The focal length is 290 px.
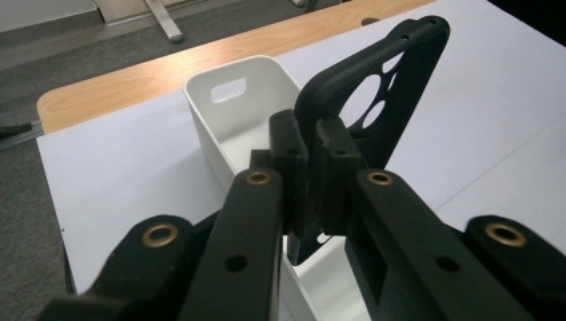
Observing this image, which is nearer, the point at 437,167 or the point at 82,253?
the point at 82,253

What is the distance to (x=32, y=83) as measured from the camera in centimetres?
121.2

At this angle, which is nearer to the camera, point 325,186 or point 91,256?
point 325,186

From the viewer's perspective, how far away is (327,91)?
10.8 centimetres

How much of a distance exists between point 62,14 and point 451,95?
1.73m

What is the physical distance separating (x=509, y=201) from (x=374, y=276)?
0.35m

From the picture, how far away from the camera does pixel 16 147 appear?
3.447 ft

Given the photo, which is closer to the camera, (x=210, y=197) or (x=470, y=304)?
(x=470, y=304)

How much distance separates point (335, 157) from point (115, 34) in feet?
5.64

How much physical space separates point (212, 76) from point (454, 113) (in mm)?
335

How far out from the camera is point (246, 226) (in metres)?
0.06

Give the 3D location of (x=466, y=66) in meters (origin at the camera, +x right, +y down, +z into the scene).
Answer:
(0.300, -0.152, 0.464)

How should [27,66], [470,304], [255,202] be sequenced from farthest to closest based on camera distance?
[27,66] → [255,202] → [470,304]

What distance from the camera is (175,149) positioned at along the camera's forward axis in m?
0.33

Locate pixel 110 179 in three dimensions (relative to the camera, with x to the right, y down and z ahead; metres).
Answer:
(-0.179, 0.021, 0.301)

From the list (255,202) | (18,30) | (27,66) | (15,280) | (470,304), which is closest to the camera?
(470,304)

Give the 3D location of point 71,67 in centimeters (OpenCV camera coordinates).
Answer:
(-94.2, -41.4, 128.5)

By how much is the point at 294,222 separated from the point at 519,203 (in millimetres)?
363

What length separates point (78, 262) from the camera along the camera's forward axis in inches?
10.00

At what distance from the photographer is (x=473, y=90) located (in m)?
0.43

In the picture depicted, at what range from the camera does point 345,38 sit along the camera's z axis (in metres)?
0.48

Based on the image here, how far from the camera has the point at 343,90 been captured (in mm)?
111

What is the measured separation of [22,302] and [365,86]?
3.424ft
